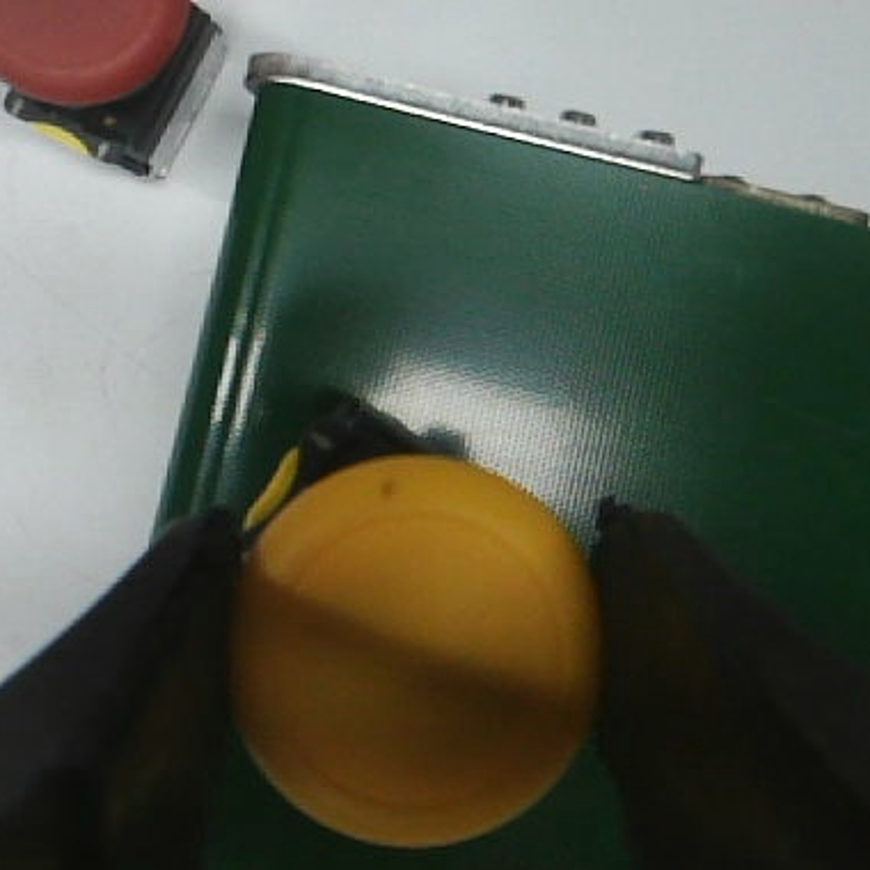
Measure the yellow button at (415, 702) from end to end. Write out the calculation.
True span ≈ 4.0 cm
Opposite edges: (415, 456), (415, 845)
Span in pixels = 845 - 456 = 389 px
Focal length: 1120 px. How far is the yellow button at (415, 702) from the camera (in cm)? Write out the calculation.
Distance = focal length · true span / span in pixels = 1120 · 4.0 / 389 = 11.5 cm
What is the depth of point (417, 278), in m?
0.195
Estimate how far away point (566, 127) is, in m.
0.196
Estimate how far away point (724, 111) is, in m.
0.272
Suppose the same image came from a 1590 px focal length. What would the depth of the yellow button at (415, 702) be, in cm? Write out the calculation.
Distance = focal length · true span / span in pixels = 1590 · 4.0 / 389 = 16.3 cm
